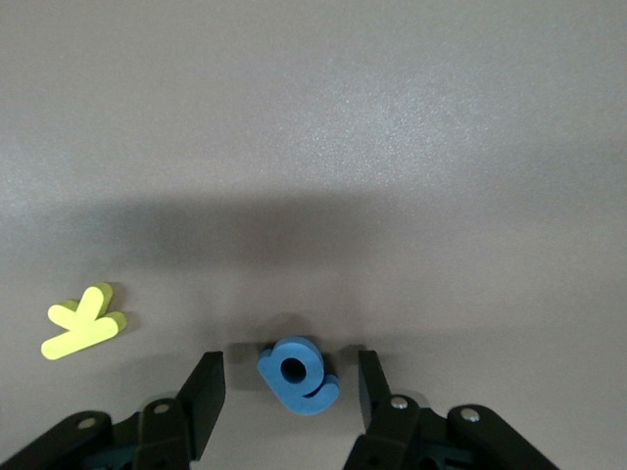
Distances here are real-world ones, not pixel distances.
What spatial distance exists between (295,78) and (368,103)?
0.096ft

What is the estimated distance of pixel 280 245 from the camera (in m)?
0.15

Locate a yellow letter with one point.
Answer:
(84, 329)

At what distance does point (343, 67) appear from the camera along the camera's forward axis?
143 mm

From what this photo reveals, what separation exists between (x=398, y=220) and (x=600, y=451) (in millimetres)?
135

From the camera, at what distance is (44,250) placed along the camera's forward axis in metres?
0.15

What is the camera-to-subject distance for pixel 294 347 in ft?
0.49

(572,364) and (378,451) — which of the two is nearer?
(378,451)

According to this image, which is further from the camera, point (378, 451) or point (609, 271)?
point (609, 271)

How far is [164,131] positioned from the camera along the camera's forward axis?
146 mm

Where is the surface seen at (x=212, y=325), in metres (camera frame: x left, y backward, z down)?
(0.043, -0.156, 0.037)

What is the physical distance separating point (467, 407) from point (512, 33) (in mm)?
133

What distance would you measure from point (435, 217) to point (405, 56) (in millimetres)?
63

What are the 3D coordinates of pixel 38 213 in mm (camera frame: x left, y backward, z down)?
(111, -150, -9)

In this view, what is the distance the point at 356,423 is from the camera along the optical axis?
16.2 cm

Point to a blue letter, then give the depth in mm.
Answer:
(296,375), 159 mm

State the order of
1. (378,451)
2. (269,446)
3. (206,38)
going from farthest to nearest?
(269,446), (206,38), (378,451)

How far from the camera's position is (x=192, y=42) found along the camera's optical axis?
142mm

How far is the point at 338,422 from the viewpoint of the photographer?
16.2 centimetres
